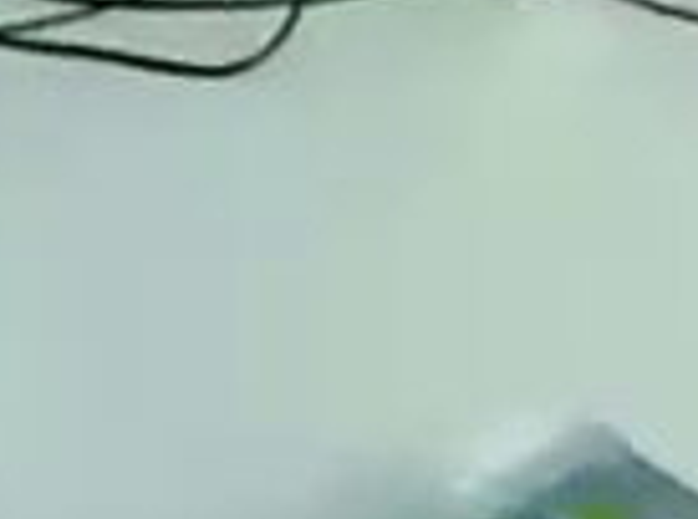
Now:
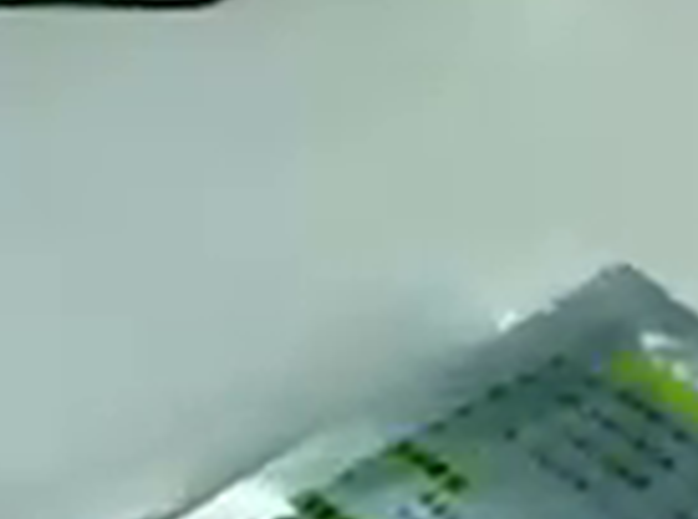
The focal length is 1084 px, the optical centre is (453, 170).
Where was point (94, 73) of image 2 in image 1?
[112, 140]
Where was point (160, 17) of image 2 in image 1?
[183, 84]
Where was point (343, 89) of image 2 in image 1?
[352, 191]
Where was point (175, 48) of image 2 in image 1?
[196, 119]
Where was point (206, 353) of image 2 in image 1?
[210, 464]
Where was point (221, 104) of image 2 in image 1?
[234, 193]
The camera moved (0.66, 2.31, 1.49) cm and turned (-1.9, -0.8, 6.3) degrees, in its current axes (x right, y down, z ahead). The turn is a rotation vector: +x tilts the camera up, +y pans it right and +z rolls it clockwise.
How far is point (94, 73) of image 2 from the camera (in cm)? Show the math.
Same point in image 1: (112, 140)
Lens distortion: too large to triangulate
Estimated depth ≈ 35.0 cm
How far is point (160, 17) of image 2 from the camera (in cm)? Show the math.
Same point in image 1: (183, 84)
Lens distortion: too large to triangulate
Estimated depth ≈ 41.2 cm
